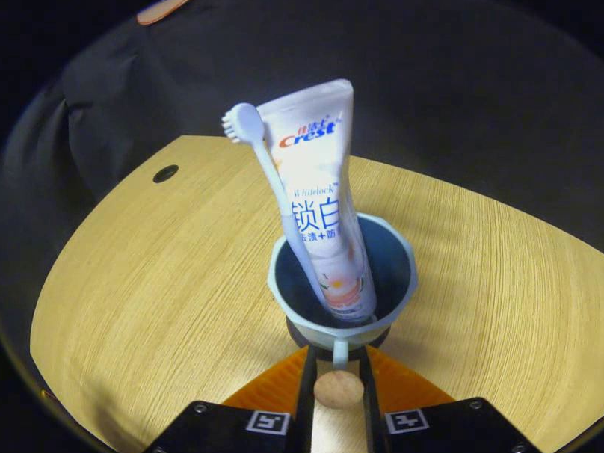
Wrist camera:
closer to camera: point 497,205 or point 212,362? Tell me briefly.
The closer one is point 212,362.
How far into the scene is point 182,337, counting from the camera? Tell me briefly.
That's 196 millimetres.
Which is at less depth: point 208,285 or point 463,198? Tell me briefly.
Point 208,285 is closest.
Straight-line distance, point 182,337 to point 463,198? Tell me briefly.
About 389 millimetres, straight-line.
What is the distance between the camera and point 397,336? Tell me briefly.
That's 178 millimetres.
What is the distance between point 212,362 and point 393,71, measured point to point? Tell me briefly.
Roughly 378 millimetres.
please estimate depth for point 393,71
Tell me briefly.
Roughly 192 millimetres from the viewpoint.
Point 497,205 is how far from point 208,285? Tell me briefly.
That's roughly 388 millimetres.
